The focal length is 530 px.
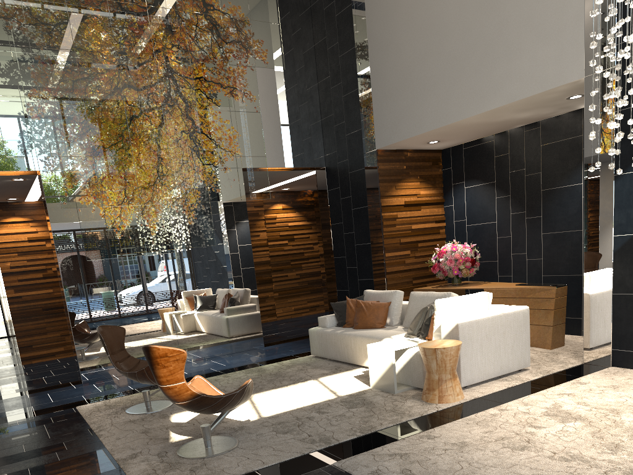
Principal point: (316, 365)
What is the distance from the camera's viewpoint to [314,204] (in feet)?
40.1

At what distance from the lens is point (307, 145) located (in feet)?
28.5

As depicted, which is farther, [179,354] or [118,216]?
[118,216]

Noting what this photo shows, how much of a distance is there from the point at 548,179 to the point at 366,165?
2.58 m

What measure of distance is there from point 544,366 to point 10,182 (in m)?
7.33

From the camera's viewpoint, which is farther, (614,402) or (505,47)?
(505,47)

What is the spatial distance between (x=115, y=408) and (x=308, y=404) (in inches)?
86.4

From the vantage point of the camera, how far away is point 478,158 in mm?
7837

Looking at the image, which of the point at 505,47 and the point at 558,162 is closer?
the point at 505,47

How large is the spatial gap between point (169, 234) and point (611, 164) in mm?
5027

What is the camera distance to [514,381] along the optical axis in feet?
17.1

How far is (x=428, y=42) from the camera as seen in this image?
658 cm

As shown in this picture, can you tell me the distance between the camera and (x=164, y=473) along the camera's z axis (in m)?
3.84

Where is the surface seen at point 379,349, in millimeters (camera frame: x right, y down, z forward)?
(631, -158, 5304)

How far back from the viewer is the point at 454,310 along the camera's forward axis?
523cm

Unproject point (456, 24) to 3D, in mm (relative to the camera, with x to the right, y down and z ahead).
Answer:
(1623, -3953, 6178)

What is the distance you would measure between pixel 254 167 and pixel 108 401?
12.0 feet

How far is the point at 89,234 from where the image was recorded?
716 cm

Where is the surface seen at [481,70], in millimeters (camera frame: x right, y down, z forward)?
(1866, -3325, 6014)

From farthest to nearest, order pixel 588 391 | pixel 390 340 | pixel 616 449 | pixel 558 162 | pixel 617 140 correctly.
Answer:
pixel 558 162
pixel 390 340
pixel 588 391
pixel 617 140
pixel 616 449

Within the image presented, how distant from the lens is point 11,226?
361 inches

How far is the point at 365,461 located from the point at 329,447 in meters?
0.44

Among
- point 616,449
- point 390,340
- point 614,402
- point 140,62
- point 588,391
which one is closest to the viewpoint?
point 616,449
